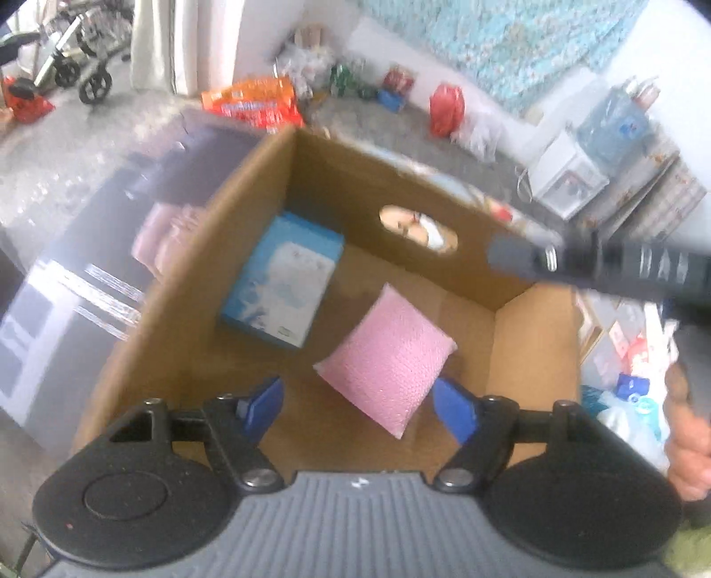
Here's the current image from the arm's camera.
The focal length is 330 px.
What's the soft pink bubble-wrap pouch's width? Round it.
3 inches.
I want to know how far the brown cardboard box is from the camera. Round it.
11 inches.
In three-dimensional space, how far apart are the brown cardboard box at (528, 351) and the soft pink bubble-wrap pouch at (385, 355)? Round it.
5 inches.
